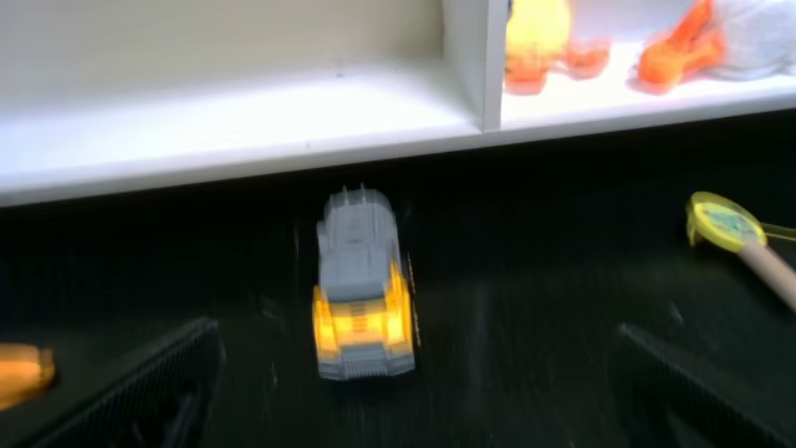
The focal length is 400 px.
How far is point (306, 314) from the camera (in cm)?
29.9
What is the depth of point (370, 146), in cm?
29.1
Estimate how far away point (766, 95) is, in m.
0.28
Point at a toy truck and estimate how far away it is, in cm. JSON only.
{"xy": [363, 324], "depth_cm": 22.3}
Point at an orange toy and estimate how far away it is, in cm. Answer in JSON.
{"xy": [689, 51], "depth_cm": 29.9}
